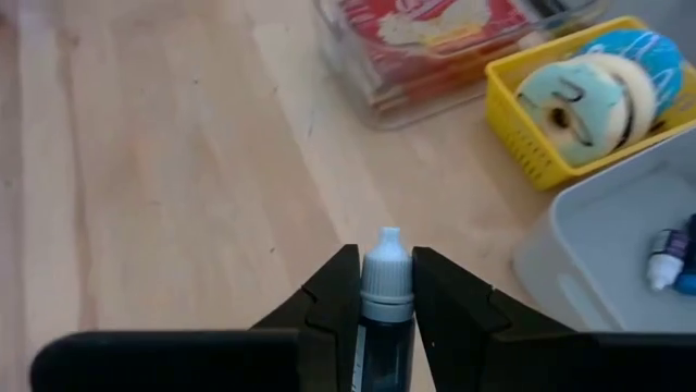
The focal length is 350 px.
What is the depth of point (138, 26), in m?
0.391
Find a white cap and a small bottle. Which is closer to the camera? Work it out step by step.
White cap: pixel (387, 267), depth ≈ 9.8 cm
Small bottle: pixel (666, 265), depth ≈ 25.6 cm
Comparison: 9.8 < 25.6
Closer to the camera: white cap
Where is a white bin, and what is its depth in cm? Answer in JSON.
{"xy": [629, 210], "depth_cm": 28.7}
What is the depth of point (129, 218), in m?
0.292
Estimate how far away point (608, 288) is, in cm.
26.2
